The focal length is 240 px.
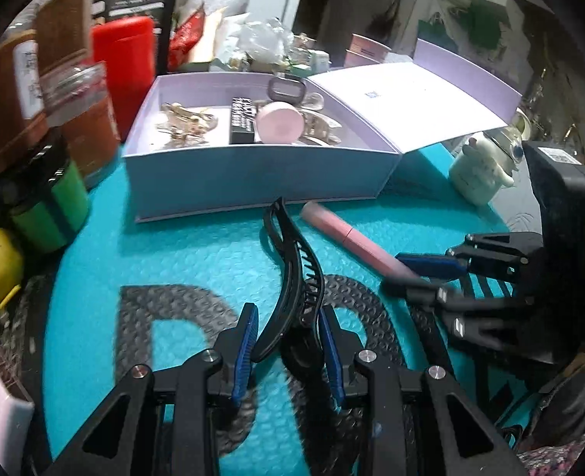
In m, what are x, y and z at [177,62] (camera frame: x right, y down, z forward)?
(-0.185, -0.293, 0.277)

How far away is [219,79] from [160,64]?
4.97 inches

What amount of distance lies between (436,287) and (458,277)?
2.8 cm

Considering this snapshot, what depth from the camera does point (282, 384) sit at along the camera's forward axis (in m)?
0.108

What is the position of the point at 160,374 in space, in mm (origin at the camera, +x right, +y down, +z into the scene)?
(-48, 49, 66)

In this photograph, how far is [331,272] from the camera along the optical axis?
0.164 meters

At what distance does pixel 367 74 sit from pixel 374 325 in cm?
34.6

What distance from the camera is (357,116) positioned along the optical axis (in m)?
0.233

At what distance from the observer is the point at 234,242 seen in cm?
16.0

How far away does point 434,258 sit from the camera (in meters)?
0.151

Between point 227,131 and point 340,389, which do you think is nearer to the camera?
point 340,389

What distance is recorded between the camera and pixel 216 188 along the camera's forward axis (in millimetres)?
156

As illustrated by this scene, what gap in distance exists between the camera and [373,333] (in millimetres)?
140

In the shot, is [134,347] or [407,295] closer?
[134,347]

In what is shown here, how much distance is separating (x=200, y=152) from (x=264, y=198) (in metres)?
0.065

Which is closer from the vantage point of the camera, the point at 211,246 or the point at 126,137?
the point at 211,246

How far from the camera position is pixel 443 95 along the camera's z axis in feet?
0.786

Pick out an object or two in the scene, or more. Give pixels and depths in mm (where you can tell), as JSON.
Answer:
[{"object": "round pink compact", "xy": [279, 123], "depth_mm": 222}, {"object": "open lavender box", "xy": [256, 177], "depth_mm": 162}, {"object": "cream figurine", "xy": [484, 173]}, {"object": "green-banded jar", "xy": [48, 219]}, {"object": "teal bubble-textured mat", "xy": [194, 254], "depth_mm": 147}, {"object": "curved black hair clip", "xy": [293, 273], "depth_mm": 137}]
